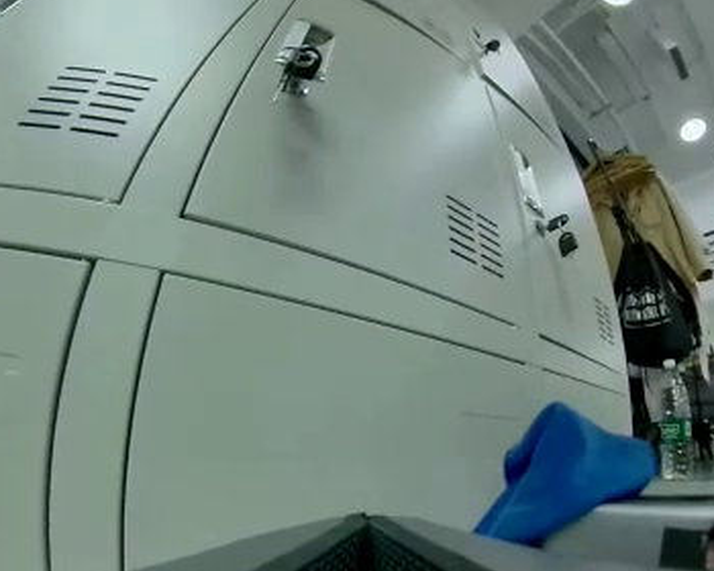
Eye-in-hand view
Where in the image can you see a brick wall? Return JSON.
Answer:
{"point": null}
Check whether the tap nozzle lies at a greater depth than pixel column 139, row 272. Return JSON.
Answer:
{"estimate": null}
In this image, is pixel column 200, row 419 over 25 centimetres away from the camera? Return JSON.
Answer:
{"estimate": false}
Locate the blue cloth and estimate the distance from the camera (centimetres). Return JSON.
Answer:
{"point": [564, 470], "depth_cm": 8.9}
